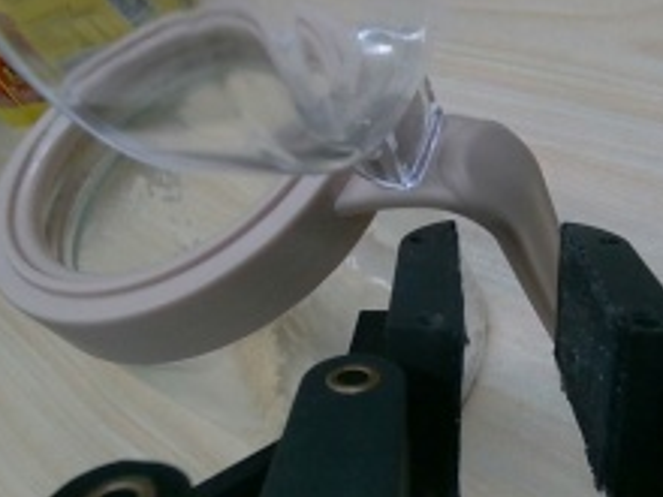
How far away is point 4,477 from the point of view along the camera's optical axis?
0.230 meters

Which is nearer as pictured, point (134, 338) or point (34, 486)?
point (134, 338)

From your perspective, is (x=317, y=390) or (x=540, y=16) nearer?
(x=317, y=390)

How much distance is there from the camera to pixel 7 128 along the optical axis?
0.364 m

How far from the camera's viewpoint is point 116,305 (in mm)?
120

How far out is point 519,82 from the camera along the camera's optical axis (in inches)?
9.09

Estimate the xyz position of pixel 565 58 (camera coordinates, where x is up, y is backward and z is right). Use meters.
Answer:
(0.070, -0.228, 0.085)

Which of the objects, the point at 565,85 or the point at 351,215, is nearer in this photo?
the point at 351,215

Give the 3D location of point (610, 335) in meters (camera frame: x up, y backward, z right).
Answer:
(-0.010, -0.071, 0.032)

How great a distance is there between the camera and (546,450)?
15.7 cm

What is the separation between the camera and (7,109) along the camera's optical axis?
0.349 metres

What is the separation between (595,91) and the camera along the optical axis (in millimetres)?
213

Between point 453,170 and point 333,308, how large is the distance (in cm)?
13.0

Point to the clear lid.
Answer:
(266,16)

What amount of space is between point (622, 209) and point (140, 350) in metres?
0.136

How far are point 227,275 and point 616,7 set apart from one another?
207 mm

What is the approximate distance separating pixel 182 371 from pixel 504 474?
0.363 ft

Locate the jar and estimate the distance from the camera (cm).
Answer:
[170,281], 11.4 cm

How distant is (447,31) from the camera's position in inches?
10.38
